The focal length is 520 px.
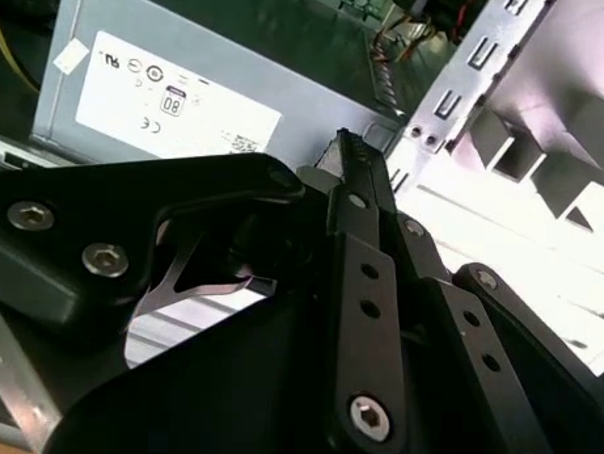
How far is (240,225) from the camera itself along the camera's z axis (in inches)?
4.45

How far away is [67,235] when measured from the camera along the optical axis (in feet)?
0.26

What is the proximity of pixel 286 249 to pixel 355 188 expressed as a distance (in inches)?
1.12

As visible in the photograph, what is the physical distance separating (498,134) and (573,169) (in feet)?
0.23

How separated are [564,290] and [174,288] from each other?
44.2 cm

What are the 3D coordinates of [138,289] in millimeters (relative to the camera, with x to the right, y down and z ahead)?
(-24, 9, 77)

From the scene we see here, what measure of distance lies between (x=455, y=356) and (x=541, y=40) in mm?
316

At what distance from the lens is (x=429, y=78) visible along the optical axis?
256 mm

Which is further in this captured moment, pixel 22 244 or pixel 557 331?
pixel 557 331

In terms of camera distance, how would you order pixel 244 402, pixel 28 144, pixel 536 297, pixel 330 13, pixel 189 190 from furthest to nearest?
pixel 536 297 → pixel 330 13 → pixel 28 144 → pixel 189 190 → pixel 244 402

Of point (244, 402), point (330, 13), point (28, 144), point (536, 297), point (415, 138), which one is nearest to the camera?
point (244, 402)

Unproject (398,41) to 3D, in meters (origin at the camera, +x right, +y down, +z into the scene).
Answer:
(0.056, -0.108, 0.295)

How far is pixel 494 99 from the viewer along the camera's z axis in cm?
35.8

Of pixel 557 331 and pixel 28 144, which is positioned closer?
pixel 28 144

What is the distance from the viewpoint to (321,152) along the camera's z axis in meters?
0.22

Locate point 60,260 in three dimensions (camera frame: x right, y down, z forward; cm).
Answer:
(-3.4, 0.5, 7.4)

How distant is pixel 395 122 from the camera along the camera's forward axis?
211 millimetres

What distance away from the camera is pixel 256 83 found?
0.675ft

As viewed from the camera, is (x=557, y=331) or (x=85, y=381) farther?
(x=557, y=331)

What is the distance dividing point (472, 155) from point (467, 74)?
212mm

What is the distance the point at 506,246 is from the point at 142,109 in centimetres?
33.2

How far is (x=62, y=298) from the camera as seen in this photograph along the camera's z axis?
7.2 cm

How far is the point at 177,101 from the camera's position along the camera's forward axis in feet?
0.70
